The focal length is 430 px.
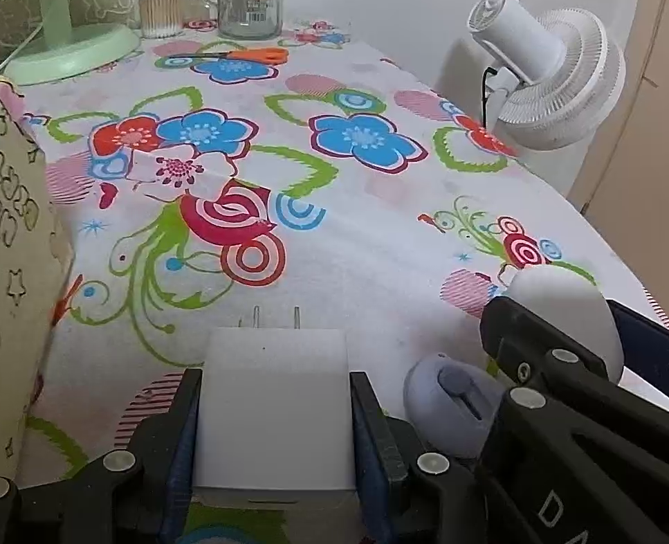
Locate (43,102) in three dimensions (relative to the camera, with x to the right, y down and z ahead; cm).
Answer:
(-25.9, -15.7, 29.7)

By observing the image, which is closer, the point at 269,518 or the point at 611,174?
the point at 269,518

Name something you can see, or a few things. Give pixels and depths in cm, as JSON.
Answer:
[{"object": "flowered tablecloth", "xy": [336, 217], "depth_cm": 22.1}, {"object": "lavender mouse", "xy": [454, 401], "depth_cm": 14.6}, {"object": "cotton swab tub", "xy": [160, 10], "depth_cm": 41.8}, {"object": "white plug adapter", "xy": [274, 411], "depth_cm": 9.8}]

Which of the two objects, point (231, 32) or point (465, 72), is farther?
point (465, 72)

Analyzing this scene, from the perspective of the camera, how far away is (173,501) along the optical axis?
6.7 centimetres

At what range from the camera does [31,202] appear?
0.421ft

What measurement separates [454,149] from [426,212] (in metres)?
0.09

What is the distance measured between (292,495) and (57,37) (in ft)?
1.68

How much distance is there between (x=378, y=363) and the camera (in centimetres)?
16.4

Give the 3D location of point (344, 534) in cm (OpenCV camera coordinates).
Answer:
(0.6, 8.3, 11.7)

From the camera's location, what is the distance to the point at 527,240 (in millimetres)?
232

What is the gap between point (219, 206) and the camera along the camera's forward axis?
21.6cm

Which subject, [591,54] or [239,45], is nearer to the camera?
[239,45]

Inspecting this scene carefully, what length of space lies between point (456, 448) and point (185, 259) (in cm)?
14.0

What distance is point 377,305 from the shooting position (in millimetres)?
184

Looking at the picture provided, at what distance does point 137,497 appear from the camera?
0.211 ft

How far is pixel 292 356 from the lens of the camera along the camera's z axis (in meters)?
0.11

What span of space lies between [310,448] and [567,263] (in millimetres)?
199
